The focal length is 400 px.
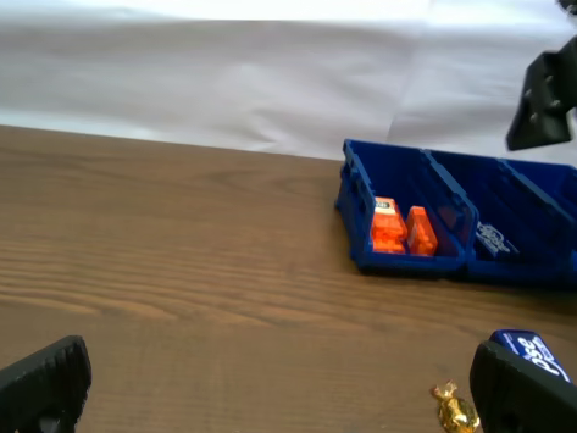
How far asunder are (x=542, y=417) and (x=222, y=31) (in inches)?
22.65

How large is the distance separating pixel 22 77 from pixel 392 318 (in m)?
0.60

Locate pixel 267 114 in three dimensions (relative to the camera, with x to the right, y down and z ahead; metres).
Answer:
(-0.032, -0.157, 0.608)

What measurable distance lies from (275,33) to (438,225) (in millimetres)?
342

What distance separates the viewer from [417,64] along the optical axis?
0.58 meters

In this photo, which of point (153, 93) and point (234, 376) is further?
point (153, 93)

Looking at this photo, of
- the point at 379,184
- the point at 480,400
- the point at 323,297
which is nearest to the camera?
the point at 480,400

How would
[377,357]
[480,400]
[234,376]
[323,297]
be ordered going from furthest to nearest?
[323,297] > [377,357] > [234,376] > [480,400]

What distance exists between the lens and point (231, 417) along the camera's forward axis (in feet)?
0.84

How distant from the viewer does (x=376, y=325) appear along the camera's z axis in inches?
13.63

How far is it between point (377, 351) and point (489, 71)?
47.0 centimetres

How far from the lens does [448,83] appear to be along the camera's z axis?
23.26 inches

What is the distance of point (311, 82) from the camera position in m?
0.59

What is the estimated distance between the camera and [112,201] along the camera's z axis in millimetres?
452

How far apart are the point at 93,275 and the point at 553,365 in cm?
38.1

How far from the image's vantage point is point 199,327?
31.4 centimetres

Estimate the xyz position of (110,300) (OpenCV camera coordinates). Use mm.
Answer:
(-149, 71, 324)

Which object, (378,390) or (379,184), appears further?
(379,184)

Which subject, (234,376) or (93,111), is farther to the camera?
(93,111)

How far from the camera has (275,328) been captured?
32.6cm

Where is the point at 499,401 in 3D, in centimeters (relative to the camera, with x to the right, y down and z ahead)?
(4.2, 3.7, 8.1)

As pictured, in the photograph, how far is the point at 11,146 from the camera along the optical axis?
534mm

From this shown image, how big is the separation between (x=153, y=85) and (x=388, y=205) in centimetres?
38.3
